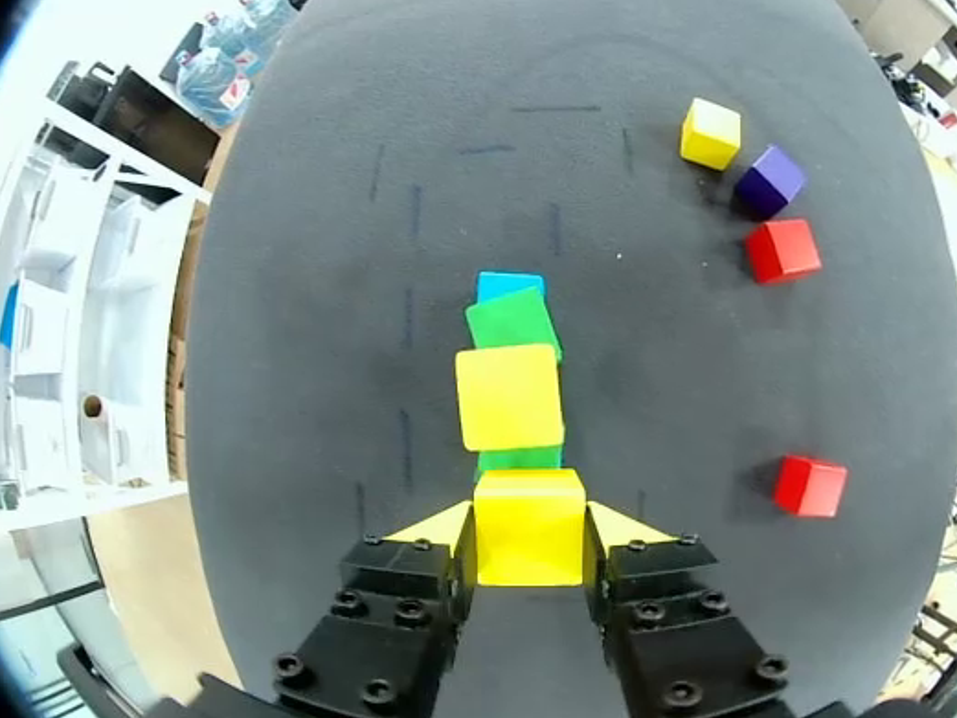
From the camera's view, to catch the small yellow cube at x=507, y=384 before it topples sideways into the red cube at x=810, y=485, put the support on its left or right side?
right
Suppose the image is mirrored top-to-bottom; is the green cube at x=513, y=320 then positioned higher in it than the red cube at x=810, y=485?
no
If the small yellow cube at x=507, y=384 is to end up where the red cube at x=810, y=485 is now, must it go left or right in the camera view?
right
